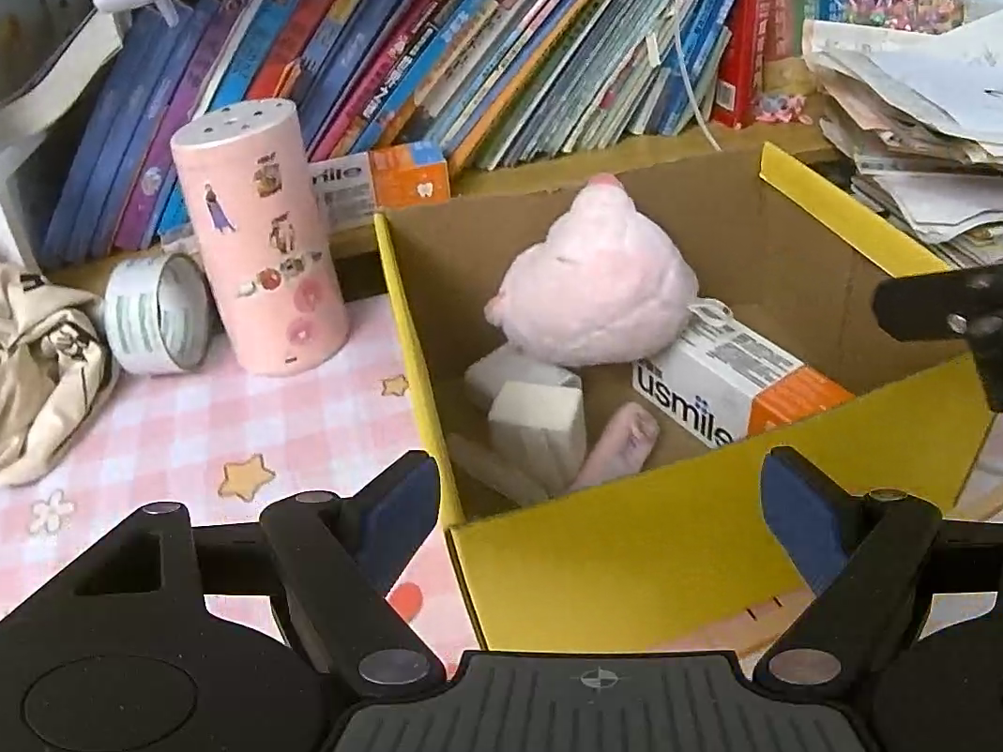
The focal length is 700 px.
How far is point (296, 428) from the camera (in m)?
0.39
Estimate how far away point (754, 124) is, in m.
0.67
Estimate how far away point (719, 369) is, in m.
0.34
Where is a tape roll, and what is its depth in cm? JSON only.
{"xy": [156, 311], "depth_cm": 38.4}
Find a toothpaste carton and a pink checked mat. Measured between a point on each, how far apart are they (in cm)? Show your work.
Toothpaste carton: pixel (733, 382), depth ≈ 33.7 cm
Pink checked mat: pixel (132, 471), depth ≈ 35.3 cm
Offset across the image ≈ 36.1 cm
Depth offset = 35.3 - 33.7 = 1.6 cm
Straight-line distance = sqrt(offset across the image^2 + depth offset^2) = sqrt(36.1^2 + 1.6^2) = 36.1 cm
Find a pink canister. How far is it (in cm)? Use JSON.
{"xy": [259, 236], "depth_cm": 37.9}
